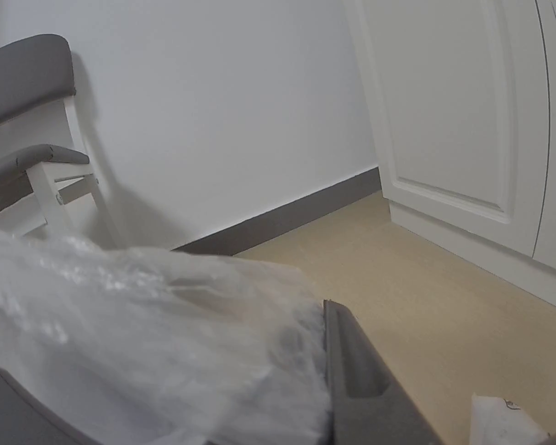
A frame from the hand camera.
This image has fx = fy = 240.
how far is it pixel <221, 47> to pixel <144, 60>
a. 12.8 centimeters
b. 4.6 centimeters
c. 7.6 centimeters
d. 21.3 centimeters
=> d
What's the as-the-crow-flies distance from pixel <140, 71> to pixel <497, 127>?
a. 79.1 centimeters
b. 41.5 centimeters
c. 150.8 centimeters
=> a
How far away does pixel <284, 231> sit from the point where this was shot?
a. 135.2 centimeters
b. 229.6 centimeters
c. 79.6 centimeters
=> c
Is pixel <221, 47> nearer to the camera than pixel <497, 127>, or the other way round?
a. pixel <221, 47>
b. pixel <497, 127>
=> b
